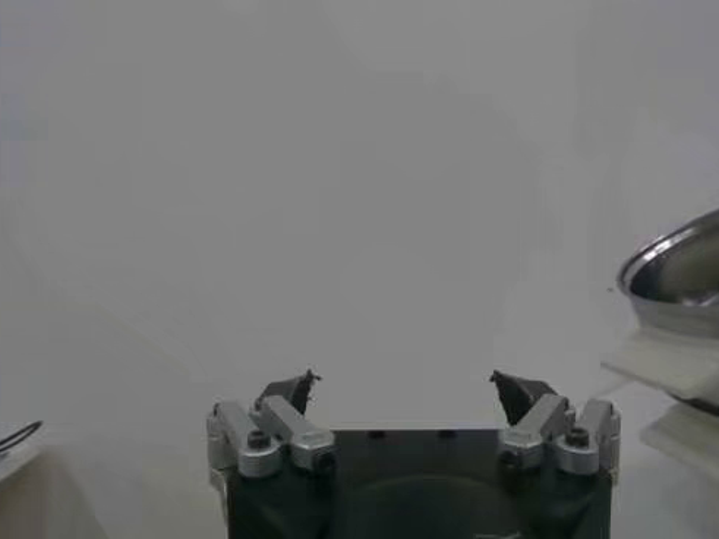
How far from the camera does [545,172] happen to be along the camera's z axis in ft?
2.01

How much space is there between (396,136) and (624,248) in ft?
1.12

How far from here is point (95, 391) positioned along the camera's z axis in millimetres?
621

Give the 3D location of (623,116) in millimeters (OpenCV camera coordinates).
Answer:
(342, -198, 607)

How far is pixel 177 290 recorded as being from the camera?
1.999 feet

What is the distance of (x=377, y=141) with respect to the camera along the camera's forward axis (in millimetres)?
600

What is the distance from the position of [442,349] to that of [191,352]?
1.068 ft

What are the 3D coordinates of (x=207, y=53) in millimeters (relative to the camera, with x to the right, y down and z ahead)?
(-180, -256, 577)

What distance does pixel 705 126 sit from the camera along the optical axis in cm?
61.1

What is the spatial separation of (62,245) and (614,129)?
708 mm

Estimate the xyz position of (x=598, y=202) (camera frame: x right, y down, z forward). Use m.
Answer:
(0.315, -0.088, 0.621)

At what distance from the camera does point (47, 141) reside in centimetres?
58.0

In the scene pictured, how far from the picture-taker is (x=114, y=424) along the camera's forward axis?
0.63 m

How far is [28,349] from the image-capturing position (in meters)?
0.61

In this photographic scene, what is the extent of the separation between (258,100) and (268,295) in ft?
0.78

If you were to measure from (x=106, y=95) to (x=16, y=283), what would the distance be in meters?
0.25

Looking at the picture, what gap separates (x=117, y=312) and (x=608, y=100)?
0.68 meters

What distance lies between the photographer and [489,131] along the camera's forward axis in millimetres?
604
